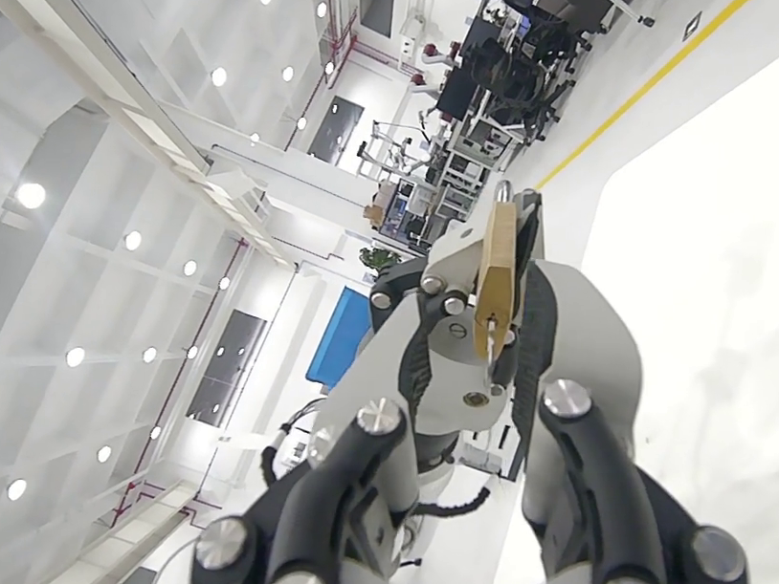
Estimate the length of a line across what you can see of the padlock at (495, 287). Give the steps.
True size ≈ 5.4 cm
Opposite edges: (491, 362), (501, 201)
Size in pixels = sqrt((501 - 491)^2 + (362 - 201)^2) = 161 px
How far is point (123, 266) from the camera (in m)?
4.032
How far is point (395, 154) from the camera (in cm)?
545.7
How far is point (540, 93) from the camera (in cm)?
422.3
